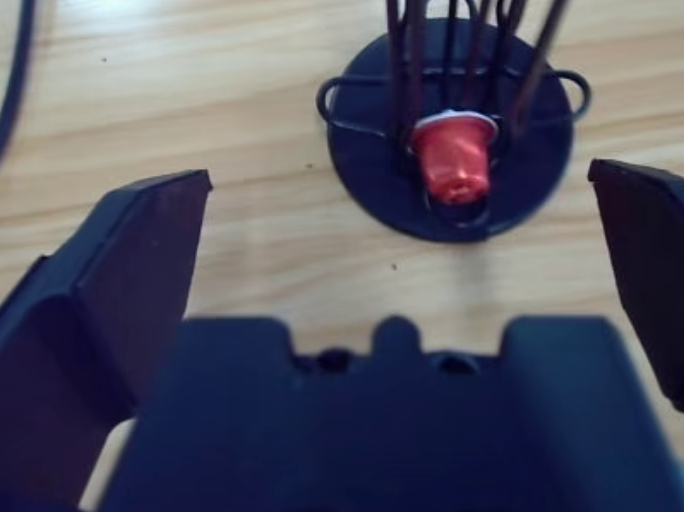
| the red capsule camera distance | 7 inches |
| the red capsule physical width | 1 inch |
